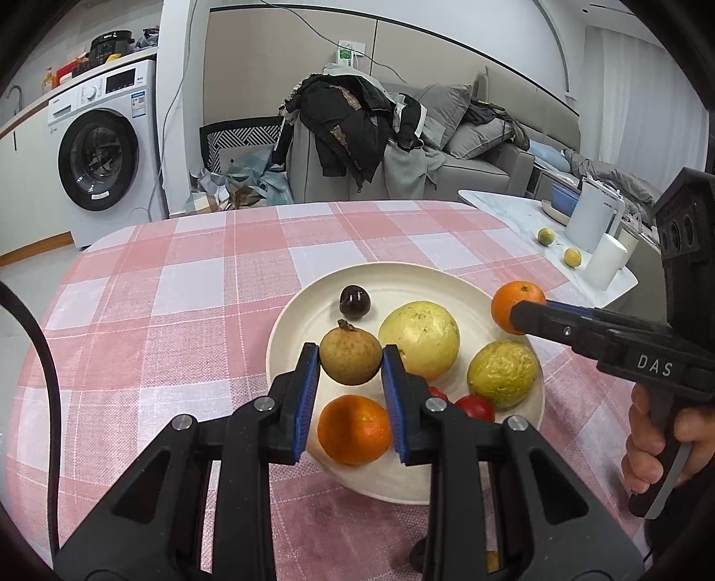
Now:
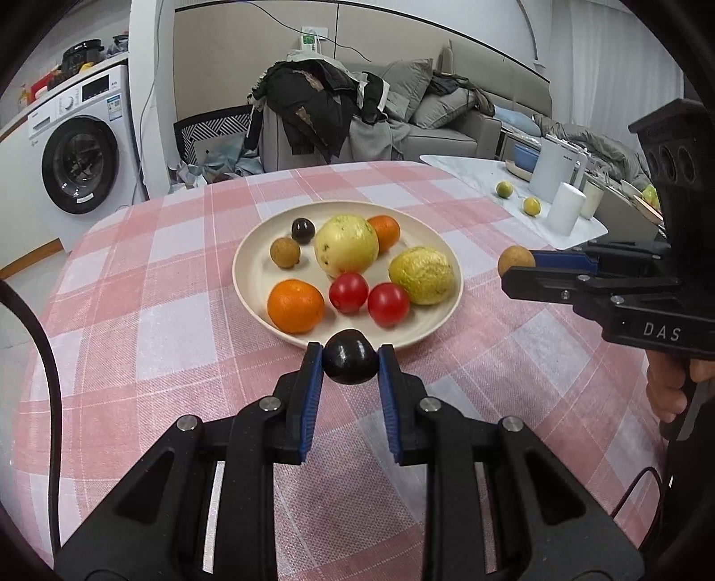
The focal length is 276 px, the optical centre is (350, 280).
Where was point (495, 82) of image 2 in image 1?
[527, 113]
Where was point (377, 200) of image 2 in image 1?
[436, 258]
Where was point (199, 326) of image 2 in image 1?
hidden
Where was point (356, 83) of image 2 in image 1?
[393, 104]
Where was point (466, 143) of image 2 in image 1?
[499, 177]
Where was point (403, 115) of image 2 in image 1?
[438, 143]
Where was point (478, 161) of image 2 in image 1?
[515, 200]
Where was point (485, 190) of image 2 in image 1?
[527, 235]
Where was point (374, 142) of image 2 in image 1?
[408, 169]
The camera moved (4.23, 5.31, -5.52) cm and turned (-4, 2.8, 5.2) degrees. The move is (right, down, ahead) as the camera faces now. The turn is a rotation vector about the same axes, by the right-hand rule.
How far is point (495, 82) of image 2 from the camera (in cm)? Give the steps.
In image 1: (527, 113)
Lens distortion: too large to triangulate
Depth by eye ≈ 172.2 cm
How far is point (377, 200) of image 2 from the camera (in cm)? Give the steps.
In image 1: (436, 258)
Lens distortion: small
With the camera's turn undone = (436, 258) rotated by (4, -2.8, -5.2) degrees = (419, 232)
Parallax in x = 419 − 377 = 42 px
Pixels from centre = 419 − 350 = 69 px
Depth = (focal length × move right − pixels from centre × move ahead) ÷ parallax = (276 × 4.23 − 69 × (-5.52)) ÷ 42 = (1167.48 − (-380.88)) ÷ 42 = 1548.36 ÷ 42 = 36.9 cm
